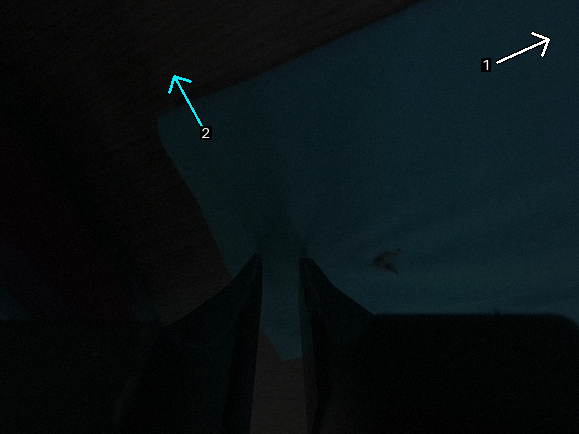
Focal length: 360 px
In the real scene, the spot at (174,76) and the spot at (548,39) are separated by 12.0 centimetres, point to point.
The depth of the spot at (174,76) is 12.7 centimetres.
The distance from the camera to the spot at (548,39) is 10.2 centimetres.
